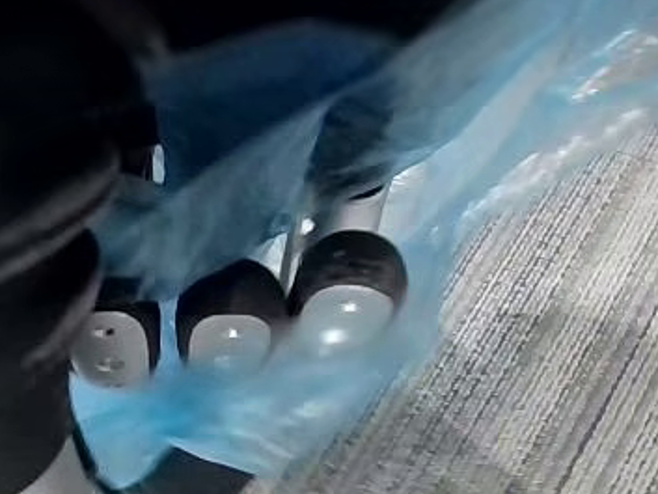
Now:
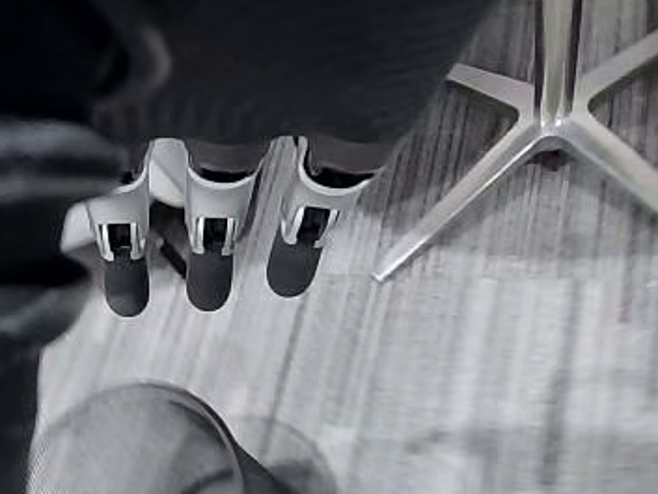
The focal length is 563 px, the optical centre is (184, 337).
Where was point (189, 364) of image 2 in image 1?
hidden
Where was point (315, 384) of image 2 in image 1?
hidden
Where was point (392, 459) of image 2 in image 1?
[428, 361]
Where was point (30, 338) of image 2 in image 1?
on the gripper
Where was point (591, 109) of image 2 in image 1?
out of view
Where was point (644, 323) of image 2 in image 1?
out of view
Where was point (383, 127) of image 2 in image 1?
on the gripper
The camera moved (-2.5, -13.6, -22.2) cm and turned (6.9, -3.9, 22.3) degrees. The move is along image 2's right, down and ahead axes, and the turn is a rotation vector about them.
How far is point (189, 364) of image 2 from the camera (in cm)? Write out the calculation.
Same point in image 1: hidden, so can't triangulate
Depth ~ 77.6 cm
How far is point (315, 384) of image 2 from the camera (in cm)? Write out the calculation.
Same point in image 1: hidden, so can't triangulate
Depth ~ 66.7 cm
